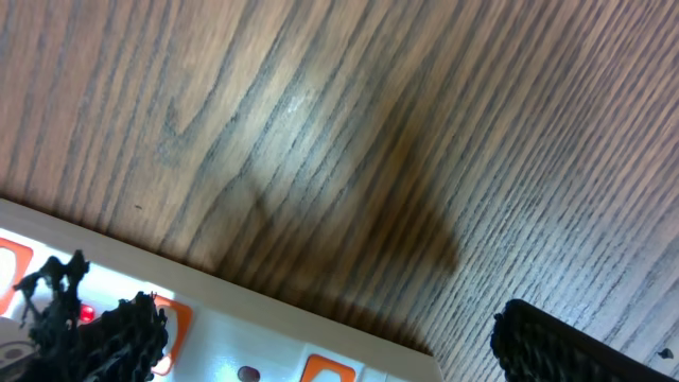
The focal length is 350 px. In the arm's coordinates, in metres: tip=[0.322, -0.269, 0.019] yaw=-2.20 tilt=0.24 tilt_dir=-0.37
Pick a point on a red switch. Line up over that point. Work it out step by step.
Red switch: at (88, 308)
Spot straight below the gripper: (341, 273)
Error right in the image: about -0.076 m
Error up in the image: about -0.005 m
Image right, in the arm's axes = (cos(yaw), sin(yaw)) = (cos(-2.20), sin(-2.20)) = (-0.589, -0.808)
Image up, in the arm's axes = (-sin(yaw), cos(yaw)) = (0.808, -0.589)
Move = error right * image right + error up * image up = -0.076 * (-0.589, -0.808) + (-0.005) * (0.808, -0.589) = (0.041, 0.064) m
New position = tip + move = (0.322, -0.269) + (0.041, 0.064) = (0.363, -0.205) m
Length of the move = sqrt(0.041^2 + 0.064^2) = 0.076 m
Lined up before the move (within 0.02 m)? 0.076 >= 0.02, so no
